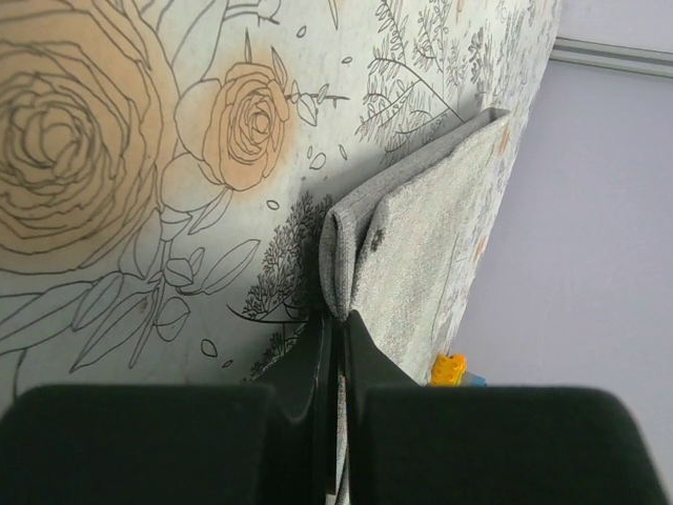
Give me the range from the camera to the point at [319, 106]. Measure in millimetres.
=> 116 mm.
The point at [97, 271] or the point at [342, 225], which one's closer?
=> The point at [97, 271].
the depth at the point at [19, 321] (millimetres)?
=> 62 mm.
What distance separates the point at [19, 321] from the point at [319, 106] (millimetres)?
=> 81 mm.
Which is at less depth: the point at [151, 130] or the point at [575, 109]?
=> The point at [151, 130].
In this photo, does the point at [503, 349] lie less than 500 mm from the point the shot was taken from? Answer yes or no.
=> No.
